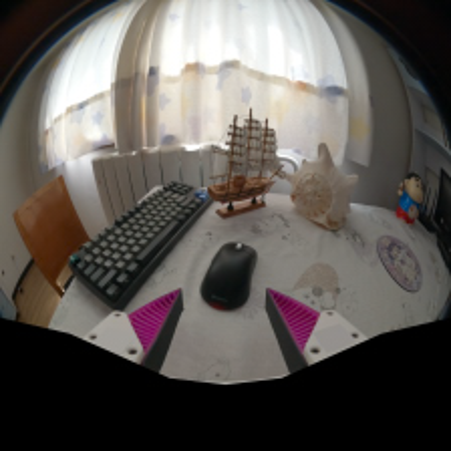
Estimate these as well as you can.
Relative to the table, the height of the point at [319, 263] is 0 millimeters.
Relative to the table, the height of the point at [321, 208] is 38 millimeters.
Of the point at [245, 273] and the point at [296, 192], the point at [296, 192] is higher.
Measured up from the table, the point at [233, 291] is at 18 millimeters.
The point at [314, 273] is 0 millimeters above the table.
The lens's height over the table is 212 millimeters.
